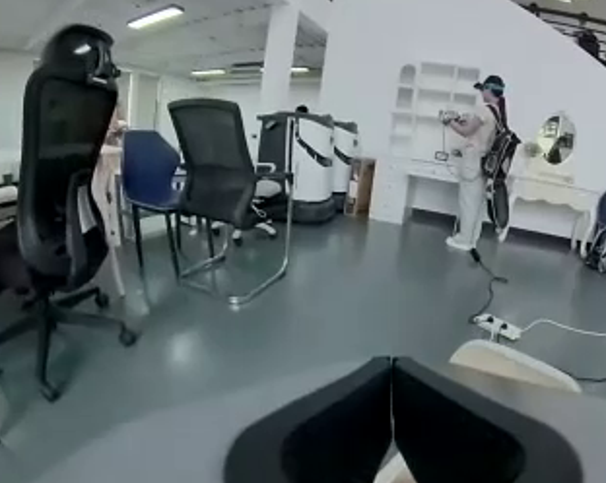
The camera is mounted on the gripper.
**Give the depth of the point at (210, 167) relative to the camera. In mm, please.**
About 1543 mm.

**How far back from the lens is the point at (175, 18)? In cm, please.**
About 389.9 cm.

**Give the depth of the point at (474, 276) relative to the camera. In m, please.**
About 1.894 m.

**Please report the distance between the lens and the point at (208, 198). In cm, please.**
About 157.6 cm.

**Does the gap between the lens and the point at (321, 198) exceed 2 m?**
Yes.

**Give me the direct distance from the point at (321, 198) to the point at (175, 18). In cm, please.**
About 387.6 cm.

